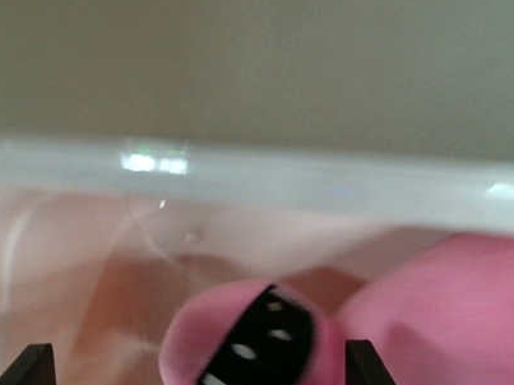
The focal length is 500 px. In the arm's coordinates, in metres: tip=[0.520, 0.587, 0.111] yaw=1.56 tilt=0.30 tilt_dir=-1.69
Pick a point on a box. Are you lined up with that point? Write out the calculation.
Box: pixel (10, 245)
Going straight down, the gripper lands at: (225, 321)
Offset right in the picture ≈ -0.094 m
Offset up in the picture ≈ 0.025 m
Picture right, in the arm's axes = (cos(yaw), sin(yaw)) = (cos(1.56), sin(1.56)) = (0.011, 1.000)
Picture up, in the arm's axes = (-sin(yaw), cos(yaw)) = (-1.000, 0.011)
Move = offset right × picture right + offset up × picture up = -0.094 × (0.011, 1.000) + 0.025 × (-1.000, 0.011) = (-0.026, -0.094) m
Target = tip + move = (0.520, 0.587) + (-0.026, -0.094) = (0.494, 0.493) m
Distance to move = √((-0.026)² + (-0.094)²) = 0.098 m
Lined up (within 0.02 m)? 0.098 ≥ 0.02, so no
